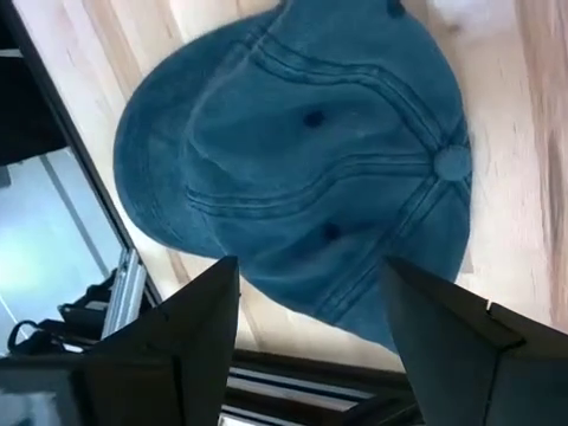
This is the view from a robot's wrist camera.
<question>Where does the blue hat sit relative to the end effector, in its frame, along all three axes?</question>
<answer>left 0.2 inches, up 0.5 inches, forward 3.0 inches</answer>
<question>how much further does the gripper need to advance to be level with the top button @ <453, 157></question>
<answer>2.9 inches</answer>
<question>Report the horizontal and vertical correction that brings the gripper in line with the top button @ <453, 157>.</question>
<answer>right 2.6 inches, up 0.7 inches</answer>
